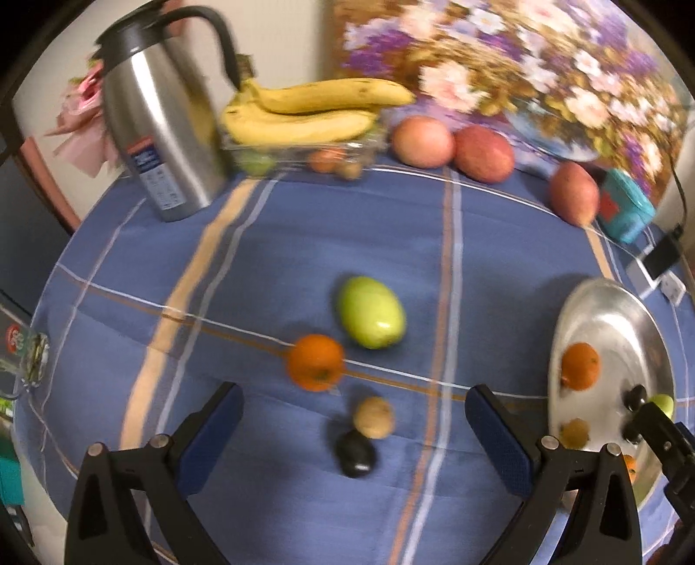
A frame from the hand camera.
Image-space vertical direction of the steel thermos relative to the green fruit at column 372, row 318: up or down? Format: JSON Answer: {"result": "up"}
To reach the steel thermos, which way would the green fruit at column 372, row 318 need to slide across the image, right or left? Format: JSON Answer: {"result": "left"}
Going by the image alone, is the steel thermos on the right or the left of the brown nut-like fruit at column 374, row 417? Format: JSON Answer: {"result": "left"}
